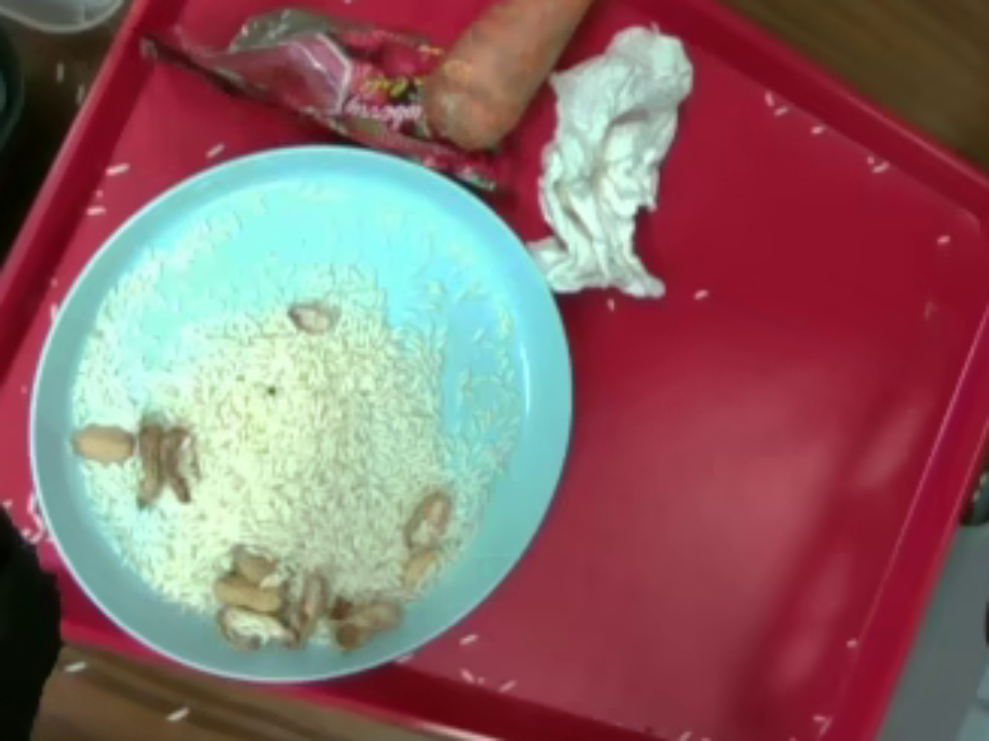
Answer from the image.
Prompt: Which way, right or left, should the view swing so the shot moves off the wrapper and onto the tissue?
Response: right

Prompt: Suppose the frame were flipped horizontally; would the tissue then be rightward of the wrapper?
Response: no

